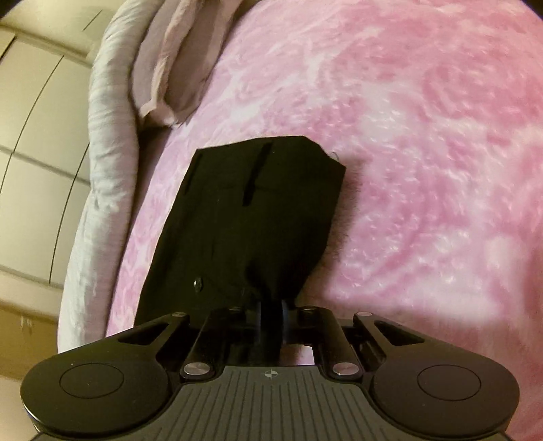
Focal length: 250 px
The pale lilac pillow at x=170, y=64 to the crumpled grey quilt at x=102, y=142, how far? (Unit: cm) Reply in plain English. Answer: Close to 21.9 cm.
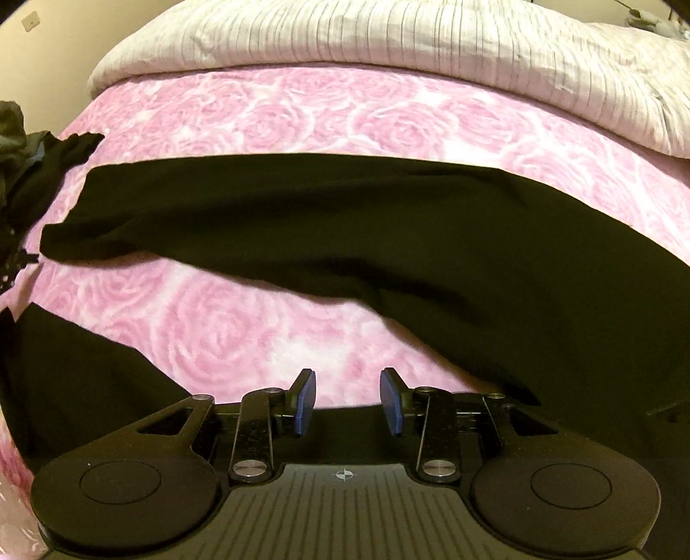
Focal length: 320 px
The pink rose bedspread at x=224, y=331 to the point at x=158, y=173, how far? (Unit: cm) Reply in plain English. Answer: Close to 24.2 cm.
